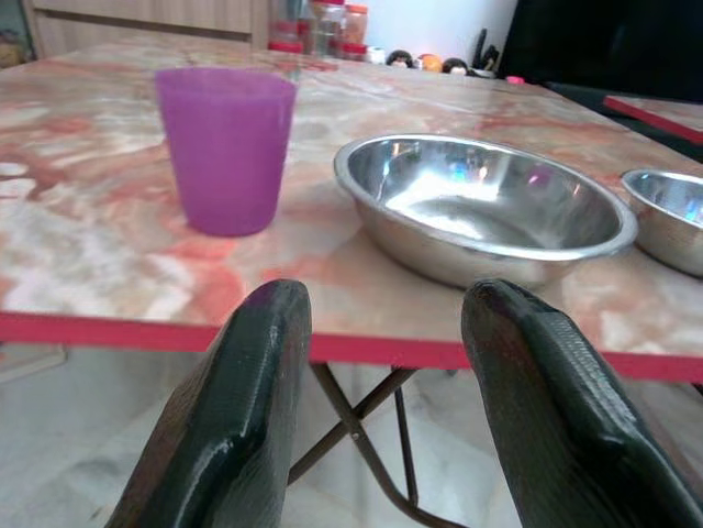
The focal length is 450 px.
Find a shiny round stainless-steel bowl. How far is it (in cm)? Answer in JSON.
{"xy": [465, 209], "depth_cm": 31.1}
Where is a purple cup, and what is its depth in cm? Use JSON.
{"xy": [218, 175], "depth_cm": 23.8}
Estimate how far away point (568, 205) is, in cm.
29.0
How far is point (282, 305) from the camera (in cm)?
8.0
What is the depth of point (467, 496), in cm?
92.6
